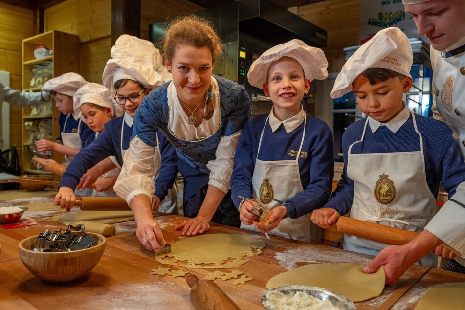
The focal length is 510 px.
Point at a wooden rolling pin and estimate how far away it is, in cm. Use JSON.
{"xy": [375, 232], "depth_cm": 136.6}
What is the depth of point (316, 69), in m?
1.75
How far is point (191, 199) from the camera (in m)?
2.10
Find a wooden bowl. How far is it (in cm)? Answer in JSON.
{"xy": [60, 260], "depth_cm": 119.1}
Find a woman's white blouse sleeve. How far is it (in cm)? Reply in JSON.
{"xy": [137, 170], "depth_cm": 176.4}
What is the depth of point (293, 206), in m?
1.59
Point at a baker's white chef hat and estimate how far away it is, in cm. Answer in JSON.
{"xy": [376, 57], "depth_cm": 147.9}
